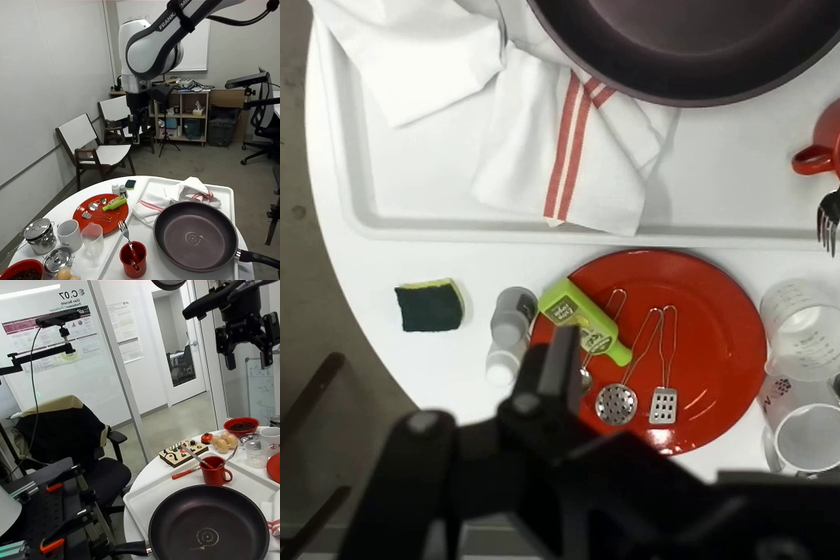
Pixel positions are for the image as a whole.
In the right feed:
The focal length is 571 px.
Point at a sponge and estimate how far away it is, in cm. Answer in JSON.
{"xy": [430, 306], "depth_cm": 60.9}
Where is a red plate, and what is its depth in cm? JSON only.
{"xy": [711, 335], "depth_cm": 60.1}
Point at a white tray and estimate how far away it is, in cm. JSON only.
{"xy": [454, 234], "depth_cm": 57.0}
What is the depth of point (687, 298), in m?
0.59
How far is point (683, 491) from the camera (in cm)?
8.5
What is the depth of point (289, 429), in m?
1.24
